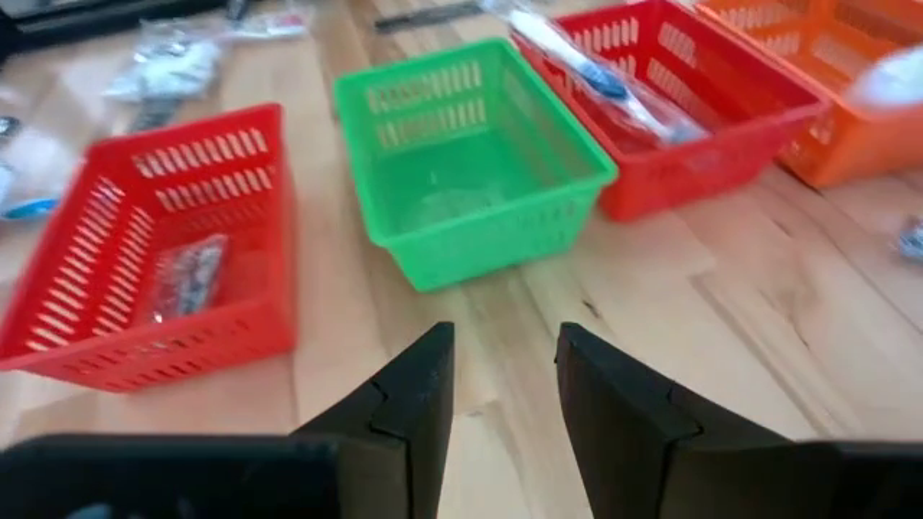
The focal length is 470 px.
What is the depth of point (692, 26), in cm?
29.3
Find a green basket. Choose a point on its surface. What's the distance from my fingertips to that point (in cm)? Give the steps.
Where the fingertips would meet: at (508, 341), depth: about 10.9 cm
Green basket: at (482, 167), depth: about 30.2 cm
Ahead = object depth - fingertip depth = 30.2 - 10.9 = 19.3 cm
Right of the fingertips: about 0.2 cm
Down from the fingertips: about -7.9 cm
Distance = sqrt(ahead^2 + right^2 + down^2) = sqrt(19.3^2 + 0.2^2 + (-7.9)^2) = 20.9 cm
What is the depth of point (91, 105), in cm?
41.7
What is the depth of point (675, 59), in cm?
31.5
